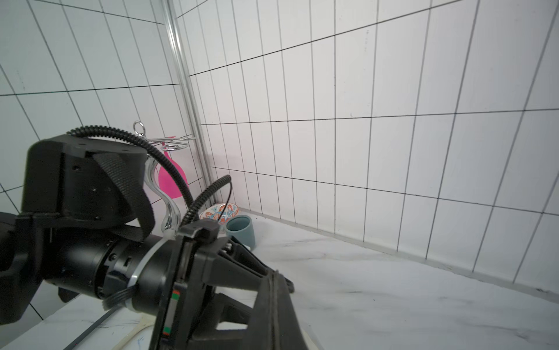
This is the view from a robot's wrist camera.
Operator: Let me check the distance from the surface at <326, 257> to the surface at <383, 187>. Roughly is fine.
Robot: About 0.21 meters
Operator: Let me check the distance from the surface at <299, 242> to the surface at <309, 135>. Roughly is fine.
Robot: About 0.27 meters
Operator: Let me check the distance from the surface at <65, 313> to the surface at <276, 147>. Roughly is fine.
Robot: About 0.61 meters
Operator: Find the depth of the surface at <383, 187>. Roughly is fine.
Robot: About 0.46 meters
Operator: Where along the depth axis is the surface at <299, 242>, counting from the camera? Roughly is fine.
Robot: About 0.53 meters
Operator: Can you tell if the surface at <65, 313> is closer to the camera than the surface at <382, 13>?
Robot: No
